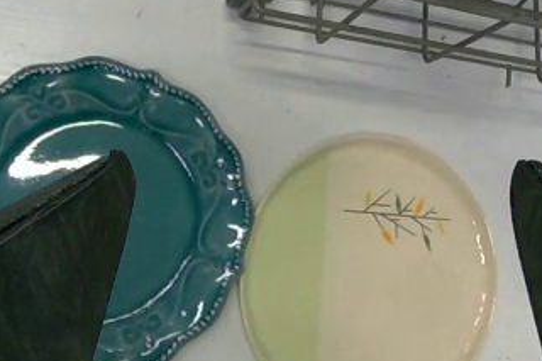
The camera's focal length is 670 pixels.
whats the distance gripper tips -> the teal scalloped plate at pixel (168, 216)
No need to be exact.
329 mm

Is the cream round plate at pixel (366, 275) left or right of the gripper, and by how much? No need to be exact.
19 mm right

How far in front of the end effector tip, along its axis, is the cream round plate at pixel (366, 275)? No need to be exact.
130 mm

